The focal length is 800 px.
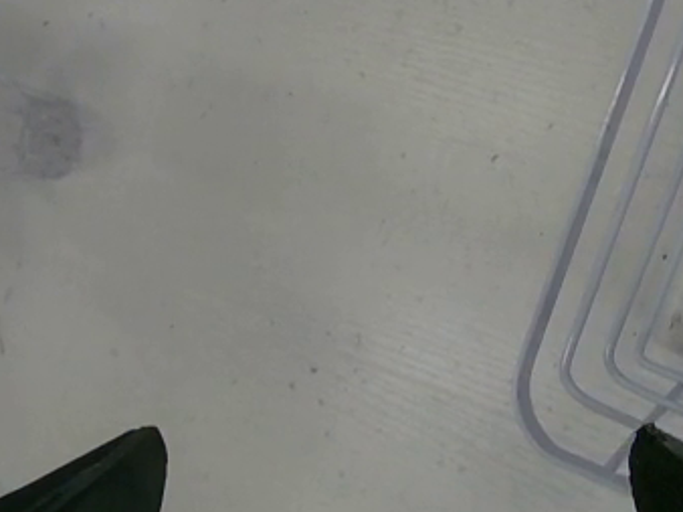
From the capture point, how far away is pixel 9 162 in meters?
0.438

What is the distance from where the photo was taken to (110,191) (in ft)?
1.506

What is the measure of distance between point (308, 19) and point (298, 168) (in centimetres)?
7.1

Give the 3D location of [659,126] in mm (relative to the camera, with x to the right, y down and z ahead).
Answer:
(124, -50, 307)

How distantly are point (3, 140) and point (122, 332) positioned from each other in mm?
118

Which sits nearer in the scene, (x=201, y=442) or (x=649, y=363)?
(x=649, y=363)

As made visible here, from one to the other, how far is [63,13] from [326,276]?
0.755ft

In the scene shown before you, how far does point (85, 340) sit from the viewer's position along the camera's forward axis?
47.1 centimetres

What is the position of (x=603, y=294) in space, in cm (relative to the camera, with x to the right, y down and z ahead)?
(10.7, 1.6, 31.7)

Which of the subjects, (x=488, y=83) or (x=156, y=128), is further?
(x=156, y=128)

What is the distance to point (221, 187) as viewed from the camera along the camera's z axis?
41.8 cm

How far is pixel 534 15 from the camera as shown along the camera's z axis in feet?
1.093

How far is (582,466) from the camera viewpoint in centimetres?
31.9

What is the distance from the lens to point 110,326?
18.13 inches

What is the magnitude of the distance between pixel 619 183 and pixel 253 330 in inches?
7.63

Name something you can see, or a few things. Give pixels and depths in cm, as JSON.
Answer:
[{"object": "dish rack", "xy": [645, 312], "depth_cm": 30.9}]

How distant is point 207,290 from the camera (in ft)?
1.389

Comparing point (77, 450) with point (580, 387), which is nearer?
point (580, 387)
